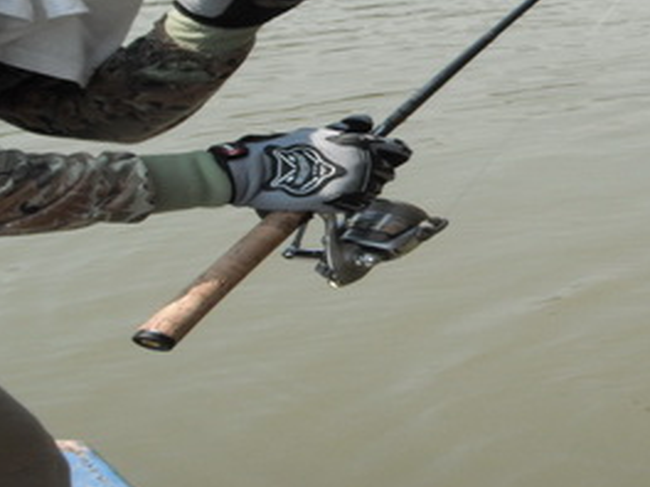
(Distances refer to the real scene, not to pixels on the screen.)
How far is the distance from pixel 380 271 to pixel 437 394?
3.51 feet

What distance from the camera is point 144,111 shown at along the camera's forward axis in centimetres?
284

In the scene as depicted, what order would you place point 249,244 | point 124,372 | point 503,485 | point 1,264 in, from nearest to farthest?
1. point 249,244
2. point 503,485
3. point 124,372
4. point 1,264

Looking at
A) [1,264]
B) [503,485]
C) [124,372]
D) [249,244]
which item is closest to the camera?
[249,244]

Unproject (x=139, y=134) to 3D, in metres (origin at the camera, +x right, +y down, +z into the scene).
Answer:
(-0.34, -0.20, 2.90)

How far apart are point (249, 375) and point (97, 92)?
235cm

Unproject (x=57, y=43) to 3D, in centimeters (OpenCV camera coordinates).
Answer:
(-40, -31, 243)

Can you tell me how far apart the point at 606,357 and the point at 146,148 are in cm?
347

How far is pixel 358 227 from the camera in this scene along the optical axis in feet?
8.30

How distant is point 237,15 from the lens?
2.77m

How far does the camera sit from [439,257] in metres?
5.88

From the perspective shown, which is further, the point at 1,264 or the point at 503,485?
the point at 1,264

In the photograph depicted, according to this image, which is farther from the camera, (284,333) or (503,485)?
(284,333)

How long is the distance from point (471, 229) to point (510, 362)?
4.14 feet

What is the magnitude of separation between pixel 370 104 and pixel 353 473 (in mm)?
4235

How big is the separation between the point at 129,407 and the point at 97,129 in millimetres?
2223

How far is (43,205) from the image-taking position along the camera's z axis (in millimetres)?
2255

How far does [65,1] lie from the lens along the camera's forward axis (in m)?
2.37

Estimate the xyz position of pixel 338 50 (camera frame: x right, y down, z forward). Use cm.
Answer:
(8, -122, 989)

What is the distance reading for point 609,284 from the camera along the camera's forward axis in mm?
5430

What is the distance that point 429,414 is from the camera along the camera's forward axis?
4676mm

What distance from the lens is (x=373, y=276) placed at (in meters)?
5.71

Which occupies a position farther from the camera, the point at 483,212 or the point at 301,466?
the point at 483,212
